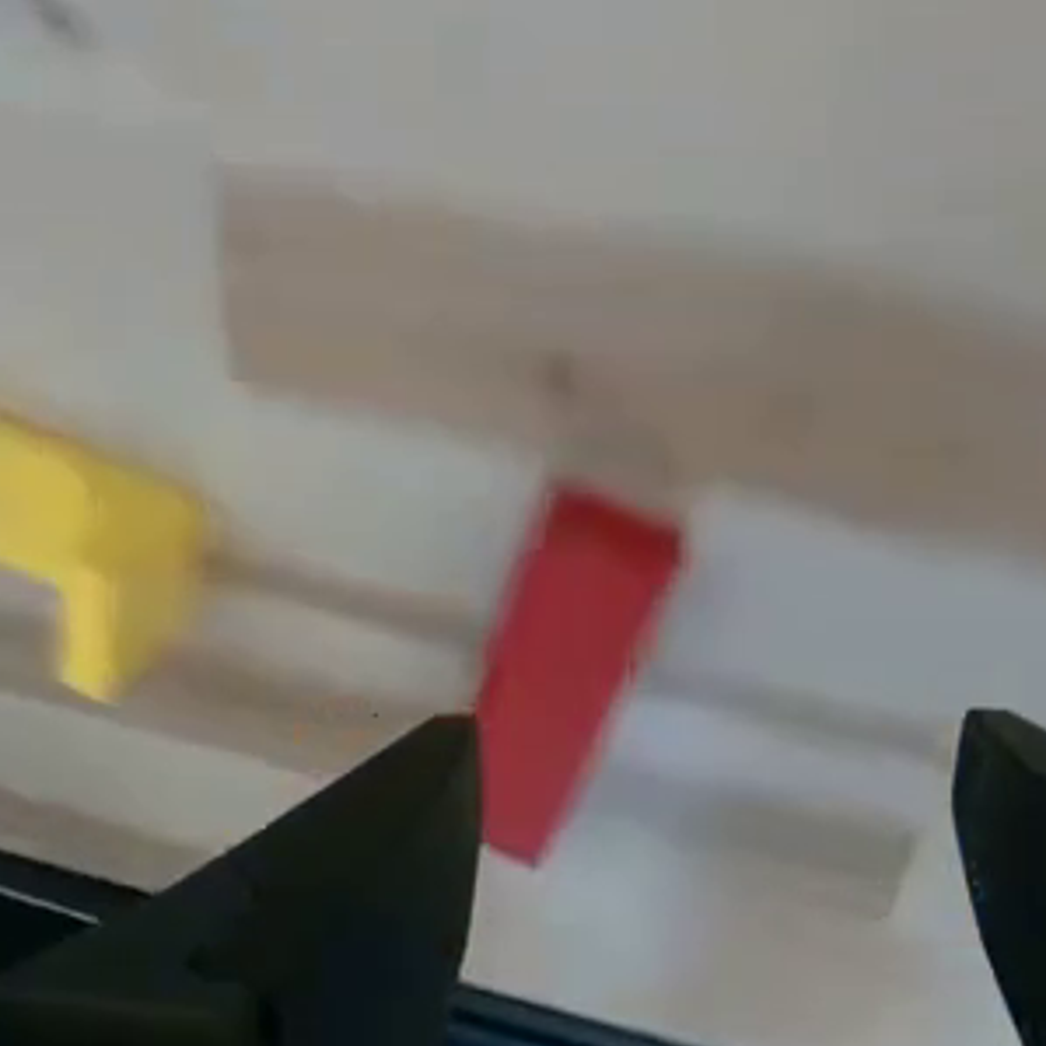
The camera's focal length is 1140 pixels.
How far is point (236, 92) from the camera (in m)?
0.165
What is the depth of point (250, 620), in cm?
22.2
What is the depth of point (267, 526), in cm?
20.8
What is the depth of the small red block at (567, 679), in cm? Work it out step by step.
Actual span ≈ 2.3 cm
Edge pixels: (492, 646), (614, 700)
Span in the image = √((614 - 492)² + (700 - 646)²) = 133 px
Depth = focal length · actual span / span in the image = 1140 · 2.3 / 133 = 19.7 cm
